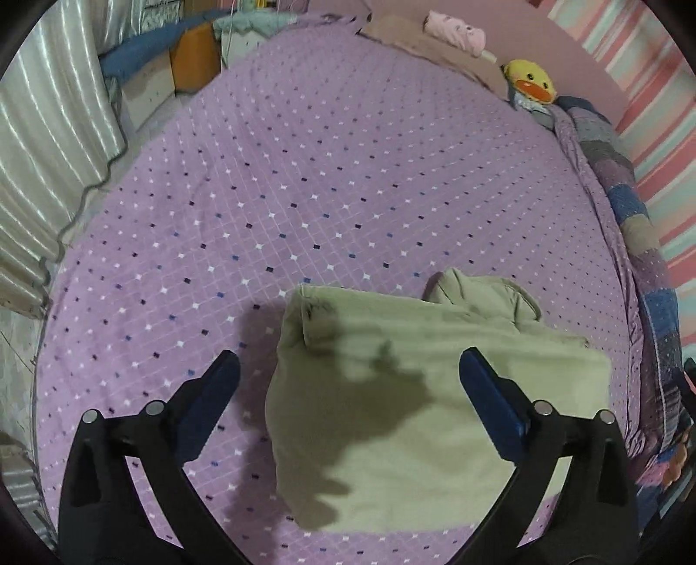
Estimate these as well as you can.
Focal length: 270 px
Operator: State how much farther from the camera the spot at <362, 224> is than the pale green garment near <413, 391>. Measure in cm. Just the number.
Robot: 14.4
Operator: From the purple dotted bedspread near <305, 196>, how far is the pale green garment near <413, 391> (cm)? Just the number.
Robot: 30.2
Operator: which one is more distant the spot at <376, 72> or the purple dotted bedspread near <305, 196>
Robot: spot at <376, 72>
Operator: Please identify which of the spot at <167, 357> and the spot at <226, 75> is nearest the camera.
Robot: spot at <167, 357>
